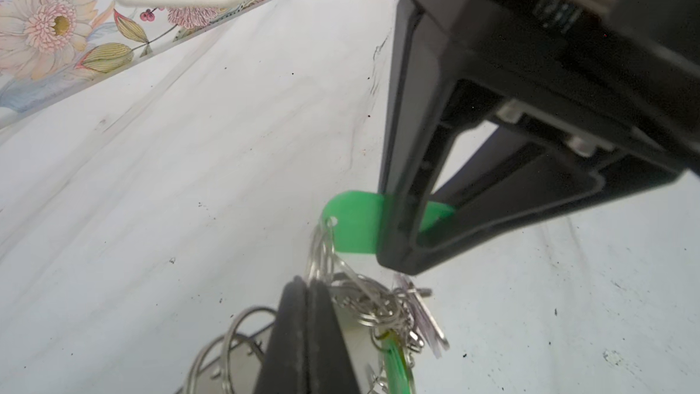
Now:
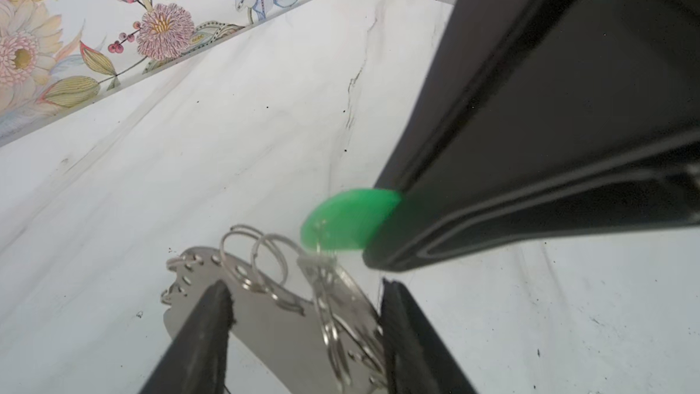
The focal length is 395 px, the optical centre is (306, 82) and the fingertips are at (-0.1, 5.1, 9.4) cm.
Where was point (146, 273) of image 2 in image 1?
[179, 224]
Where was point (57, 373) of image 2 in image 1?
[100, 309]
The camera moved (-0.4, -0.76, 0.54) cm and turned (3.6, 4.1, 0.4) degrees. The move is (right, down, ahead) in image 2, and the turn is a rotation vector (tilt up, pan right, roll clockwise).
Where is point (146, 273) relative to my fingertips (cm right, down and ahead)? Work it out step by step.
Match in image 1: (179, 224)
Lens distortion: small, but non-square pixels can throw off triangulation
Estimated depth ~ 31.1 cm
Right of the camera ~ -12.6 cm
Down from the camera ~ 14.1 cm
Offset = (right, down, depth) - fingertips = (-12.6, 14.1, 31.1) - (-0.1, 5.1, 9.4) = (-12.5, 9.0, 21.7) cm
Between the fingers? no
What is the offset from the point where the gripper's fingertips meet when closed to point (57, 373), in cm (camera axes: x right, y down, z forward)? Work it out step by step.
Match in image 1: (100, 309)
Lens distortion: small
Corrected for the turn = (100, 309) rotated by (-3.6, -4.1, -0.4) degrees = (55, 356)
Disparity in y = 356 - 373 = -17 px
Pixels from centre = 356 - 82 = 274 px
Depth = (focal length * move down - pixels from centre * move ahead) / disparity = (395 * (-0.76) - 274 * 0.54) / (-17) = (-300.2 - 147.96) / (-17) = -448.16 / (-17) = 26.4 cm
Right of the camera ~ -16.7 cm
Down from the camera ~ 18.3 cm
Offset = (right, down, depth) - fingertips = (-16.7, 18.3, 26.4) - (-0.1, 5.1, 9.4) = (-16.6, 13.2, 17.0) cm
Between the fingers? no
